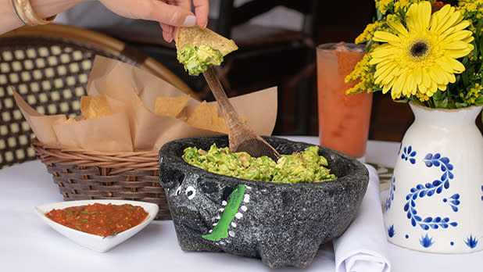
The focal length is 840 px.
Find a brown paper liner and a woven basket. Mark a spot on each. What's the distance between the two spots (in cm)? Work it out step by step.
Brown paper liner: at (138, 115), depth ~ 91.9 cm
Woven basket: at (105, 174), depth ~ 90.8 cm
Gap in the image plane ~ 7.4 cm
Depth gap = 91.9 - 90.8 = 1.1 cm
Distance = sqrt(gap in the image plane**2 + depth gap**2) = sqrt(7.4**2 + 1.1**2) = 7.5 cm
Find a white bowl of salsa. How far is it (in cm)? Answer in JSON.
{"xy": [94, 212], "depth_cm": 85.2}
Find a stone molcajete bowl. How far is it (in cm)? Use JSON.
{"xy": [259, 206], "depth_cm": 75.8}
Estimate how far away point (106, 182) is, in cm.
91.2
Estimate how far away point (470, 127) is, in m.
0.834
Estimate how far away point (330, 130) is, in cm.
108.8
